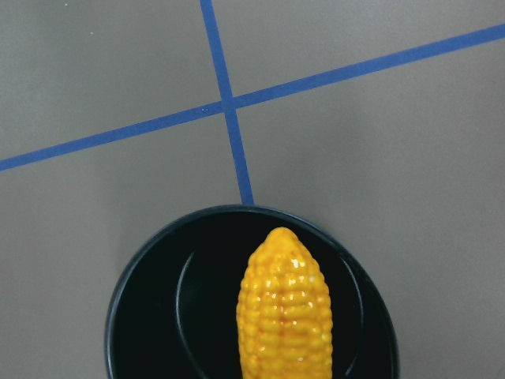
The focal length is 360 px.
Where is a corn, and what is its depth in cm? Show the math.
Location: (285, 324)
Edges: (237, 303), (330, 303)
Size in pixels = 330 - 237 = 93 px
True size ~ 4.2 cm
Distance = focal length * true size / size in pixels = 360 * 4.2 / 93 = 16.3 cm
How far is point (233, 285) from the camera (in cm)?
29.5
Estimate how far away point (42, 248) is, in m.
0.338
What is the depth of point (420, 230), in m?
0.272
